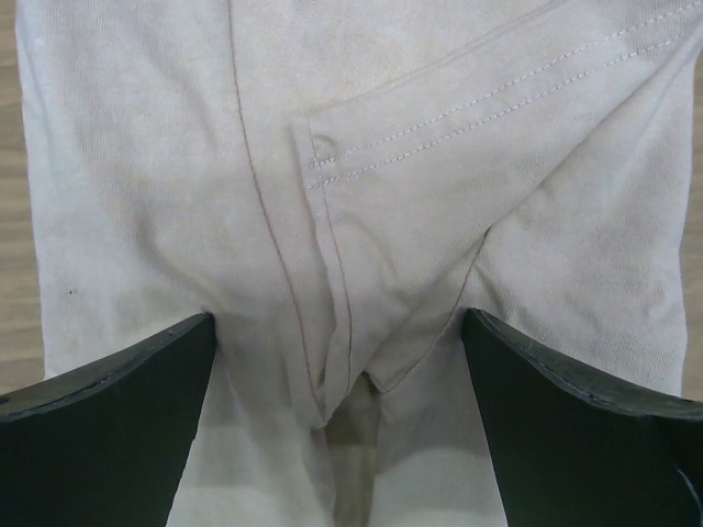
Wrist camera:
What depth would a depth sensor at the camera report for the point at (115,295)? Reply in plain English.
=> It's roughly 15.1 cm from the lens.
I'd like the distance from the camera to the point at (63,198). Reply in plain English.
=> About 15.1 cm from the camera.
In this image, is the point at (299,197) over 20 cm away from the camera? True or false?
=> False
